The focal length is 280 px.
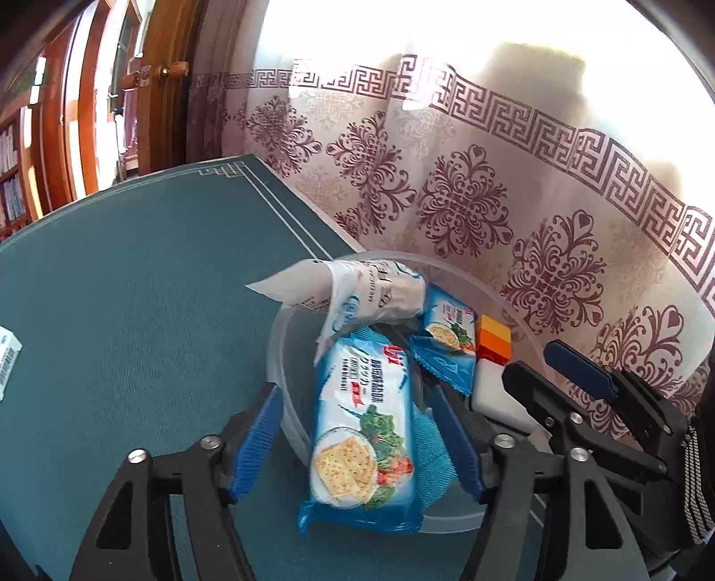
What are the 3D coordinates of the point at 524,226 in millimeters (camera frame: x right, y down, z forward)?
(167, -90, 233)

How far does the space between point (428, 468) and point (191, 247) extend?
0.279 meters

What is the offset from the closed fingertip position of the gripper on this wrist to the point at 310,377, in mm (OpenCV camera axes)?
(-29, 3, 30)

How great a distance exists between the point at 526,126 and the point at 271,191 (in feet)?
1.086

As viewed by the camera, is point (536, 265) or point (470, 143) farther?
point (470, 143)

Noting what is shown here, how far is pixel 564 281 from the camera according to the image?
195 mm

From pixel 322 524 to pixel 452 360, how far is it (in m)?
0.134

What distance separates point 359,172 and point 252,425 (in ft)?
1.359

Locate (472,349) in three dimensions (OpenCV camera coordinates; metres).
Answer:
(0.082, 0.025, 0.188)

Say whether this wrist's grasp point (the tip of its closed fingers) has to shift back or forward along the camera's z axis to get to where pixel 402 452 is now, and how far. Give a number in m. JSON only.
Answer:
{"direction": "back", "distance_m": 0.030}

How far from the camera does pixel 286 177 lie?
1.303ft

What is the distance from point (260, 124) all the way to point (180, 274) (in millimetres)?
510

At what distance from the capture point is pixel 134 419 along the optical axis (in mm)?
123

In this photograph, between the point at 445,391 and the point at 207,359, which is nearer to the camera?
the point at 445,391

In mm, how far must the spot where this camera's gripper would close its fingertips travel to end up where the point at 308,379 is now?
41

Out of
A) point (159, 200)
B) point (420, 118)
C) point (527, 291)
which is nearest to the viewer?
point (420, 118)

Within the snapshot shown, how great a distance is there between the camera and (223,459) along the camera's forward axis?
0.064m

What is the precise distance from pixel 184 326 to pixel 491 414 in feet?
0.764

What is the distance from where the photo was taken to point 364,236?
301mm

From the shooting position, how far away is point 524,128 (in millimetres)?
189

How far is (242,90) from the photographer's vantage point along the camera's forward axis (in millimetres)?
533

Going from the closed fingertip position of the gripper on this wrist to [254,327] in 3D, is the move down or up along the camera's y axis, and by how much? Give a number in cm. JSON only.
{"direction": "up", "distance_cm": 2.5}

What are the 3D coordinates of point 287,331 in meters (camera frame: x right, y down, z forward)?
(-0.043, 0.010, 0.161)

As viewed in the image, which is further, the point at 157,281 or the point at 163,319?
the point at 157,281

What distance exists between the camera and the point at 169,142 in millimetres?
570

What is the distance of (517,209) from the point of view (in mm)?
237

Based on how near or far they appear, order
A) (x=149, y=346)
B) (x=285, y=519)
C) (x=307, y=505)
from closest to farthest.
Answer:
1. (x=307, y=505)
2. (x=285, y=519)
3. (x=149, y=346)
